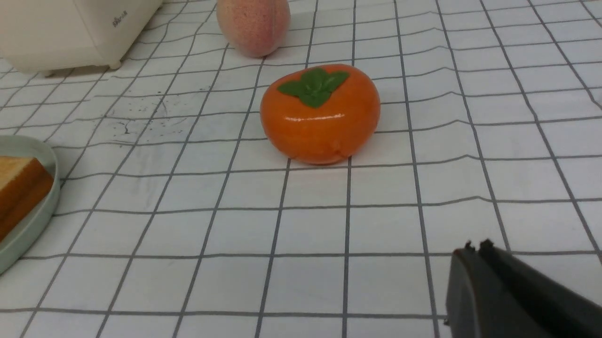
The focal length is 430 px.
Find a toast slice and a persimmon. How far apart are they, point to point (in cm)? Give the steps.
Toast slice: pixel (26, 179), depth: about 32.3 cm
Persimmon: pixel (320, 102), depth: about 28.6 cm
Gap in the image plane: about 22.7 cm
Depth gap = 32.3 - 28.6 = 3.7 cm
Straight-line distance = sqrt(gap in the image plane^2 + depth gap^2) = sqrt(22.7^2 + 3.7^2) = 23.0 cm
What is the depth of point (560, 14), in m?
0.426
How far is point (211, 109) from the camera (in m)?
0.404
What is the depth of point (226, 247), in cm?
28.2
